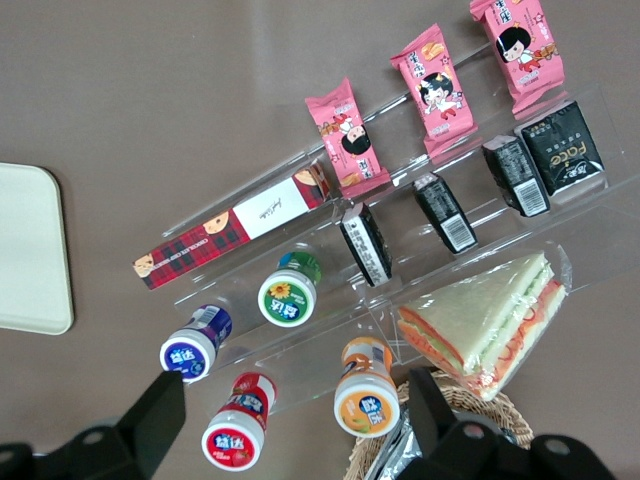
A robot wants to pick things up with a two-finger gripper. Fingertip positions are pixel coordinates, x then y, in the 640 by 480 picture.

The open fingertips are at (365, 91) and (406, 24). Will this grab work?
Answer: No

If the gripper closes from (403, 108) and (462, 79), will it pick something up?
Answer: Yes

